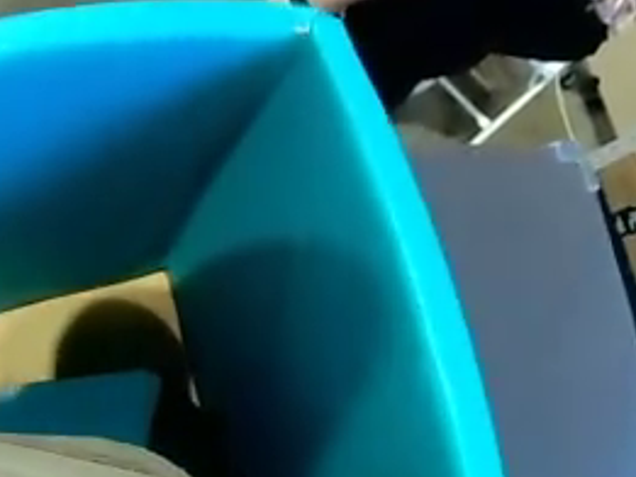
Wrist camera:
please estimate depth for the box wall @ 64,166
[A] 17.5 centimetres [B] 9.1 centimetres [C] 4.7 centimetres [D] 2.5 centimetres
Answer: [B] 9.1 centimetres
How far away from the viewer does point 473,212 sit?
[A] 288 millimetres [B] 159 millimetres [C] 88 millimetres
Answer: [A] 288 millimetres
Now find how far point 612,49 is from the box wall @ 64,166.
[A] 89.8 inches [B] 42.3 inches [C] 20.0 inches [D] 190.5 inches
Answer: [A] 89.8 inches
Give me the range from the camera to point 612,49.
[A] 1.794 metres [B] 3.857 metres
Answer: [A] 1.794 metres
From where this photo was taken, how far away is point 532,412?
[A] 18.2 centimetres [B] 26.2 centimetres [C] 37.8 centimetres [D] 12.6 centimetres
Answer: [B] 26.2 centimetres
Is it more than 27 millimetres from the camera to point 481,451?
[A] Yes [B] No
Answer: [A] Yes
